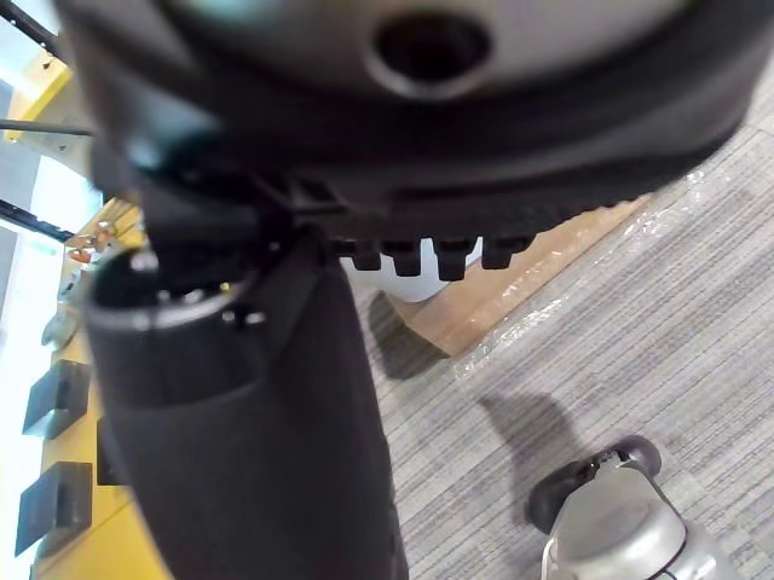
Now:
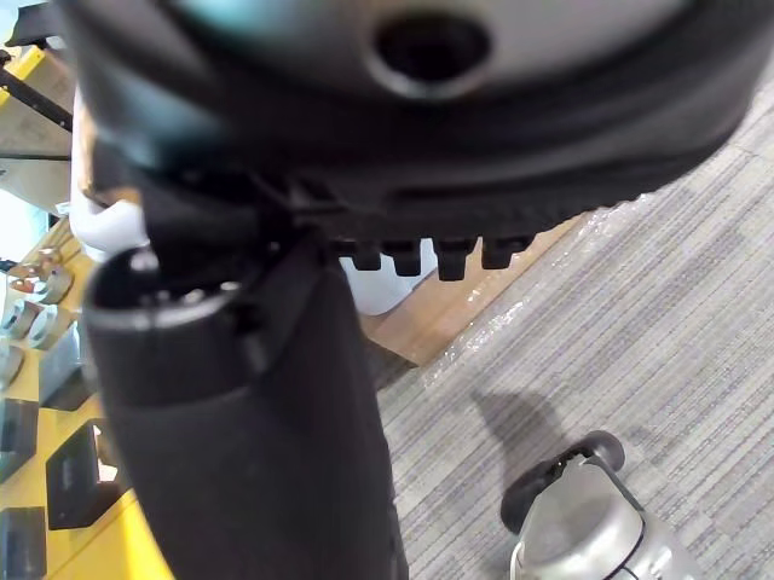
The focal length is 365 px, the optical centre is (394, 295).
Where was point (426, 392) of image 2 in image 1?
[456, 382]
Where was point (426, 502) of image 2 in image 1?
[451, 490]
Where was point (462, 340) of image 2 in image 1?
[496, 333]
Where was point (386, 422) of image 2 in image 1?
[414, 410]
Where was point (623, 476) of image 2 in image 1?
[659, 483]
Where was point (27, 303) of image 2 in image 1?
[83, 272]
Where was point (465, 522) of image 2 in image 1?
[489, 514]
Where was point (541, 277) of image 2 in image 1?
[583, 275]
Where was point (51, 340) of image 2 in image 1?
hidden
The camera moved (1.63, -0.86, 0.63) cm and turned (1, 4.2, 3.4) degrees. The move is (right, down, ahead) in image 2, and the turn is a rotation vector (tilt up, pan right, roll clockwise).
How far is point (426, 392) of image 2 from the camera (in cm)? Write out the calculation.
Same point in image 1: (456, 382)
Lens distortion: small
With the camera's turn undone = (456, 382) rotated by (-1, -4.2, -3.4) degrees = (434, 385)
Disparity in x = 434 - 426 = 8 px, too small to triangulate
Depth by eye ~ 63.1 cm
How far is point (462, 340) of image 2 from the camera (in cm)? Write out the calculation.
Same point in image 1: (496, 333)
Lens distortion: small
With the camera's turn undone = (496, 333) rotated by (-1, -4.2, -3.4) degrees = (470, 333)
Disparity in x = 470 - 462 = 8 px, too small to triangulate
Depth by eye ~ 63.2 cm
